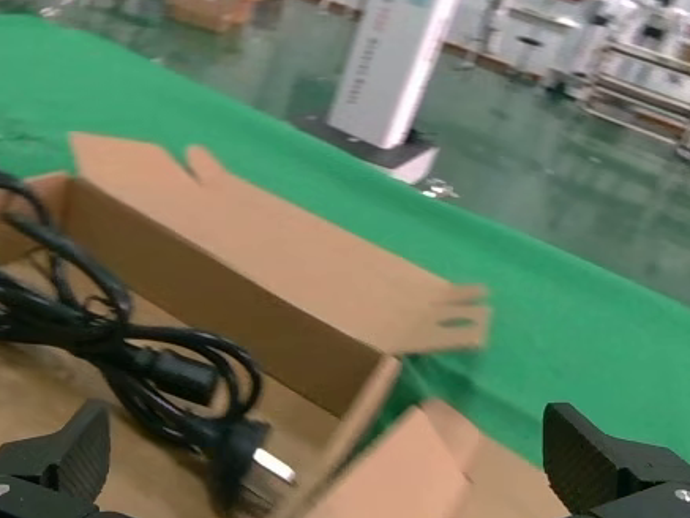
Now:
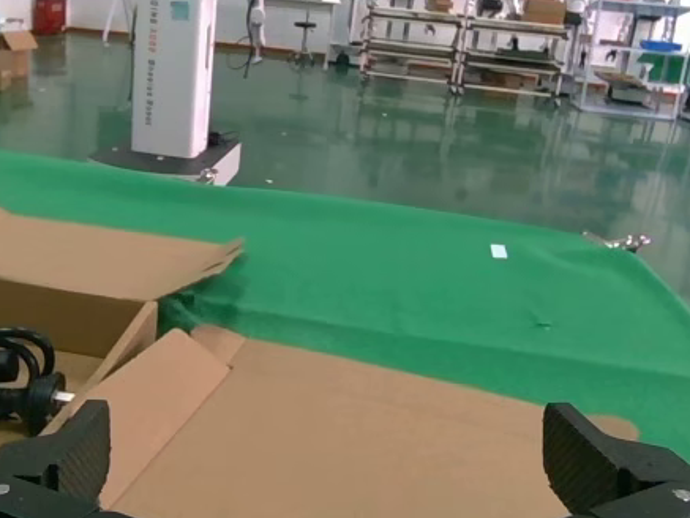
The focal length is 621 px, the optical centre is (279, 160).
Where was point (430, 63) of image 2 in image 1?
[662, 118]
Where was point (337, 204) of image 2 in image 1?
[591, 274]
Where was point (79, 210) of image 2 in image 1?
[294, 188]
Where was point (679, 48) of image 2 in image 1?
out of view
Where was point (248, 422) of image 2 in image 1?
out of view
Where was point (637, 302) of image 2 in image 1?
out of view
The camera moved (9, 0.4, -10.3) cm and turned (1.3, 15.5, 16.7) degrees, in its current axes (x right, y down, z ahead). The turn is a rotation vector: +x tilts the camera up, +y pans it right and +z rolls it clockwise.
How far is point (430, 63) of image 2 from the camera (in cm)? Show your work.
In image 1: (662, 118)
Lens distortion: small
Without the rotation = (662, 118) rotated by (-1.3, -15.5, -16.7) degrees = (438, 62)
Parallax in x = 438 - 430 = 8 px, too small to triangulate
Estimated depth ≈ 619.4 cm
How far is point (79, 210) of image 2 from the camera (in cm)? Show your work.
In image 1: (294, 188)
Lens distortion: small
Without the rotation = (294, 188) rotated by (-1.3, -15.5, -16.7) degrees = (135, 222)
Parallax in x = 135 - 79 = 56 px
Pixels from centre = 135 - 279 = -144 px
Depth = (focal length × move right - pixels from centre × move ahead) / parallax = (621 × 9 - (-144) × (-10.3)) / 56 = (5589 - 1483.2) / 56 = 4105.8 / 56 = 73.3 cm
